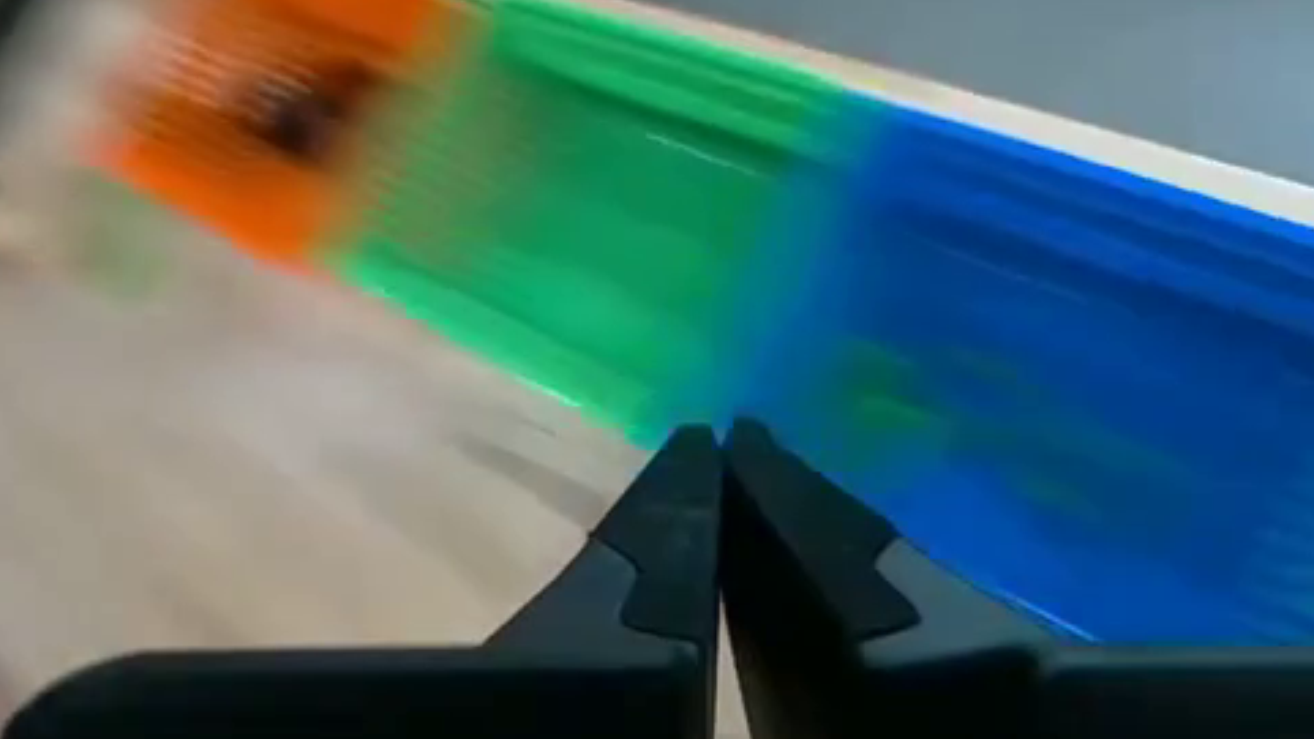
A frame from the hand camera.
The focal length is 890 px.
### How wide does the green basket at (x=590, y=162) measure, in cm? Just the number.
12.3

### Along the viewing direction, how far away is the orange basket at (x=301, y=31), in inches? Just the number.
16.1

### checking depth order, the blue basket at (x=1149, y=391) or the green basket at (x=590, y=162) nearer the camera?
blue basket

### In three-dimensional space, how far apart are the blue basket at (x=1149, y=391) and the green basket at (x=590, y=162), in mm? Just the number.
200

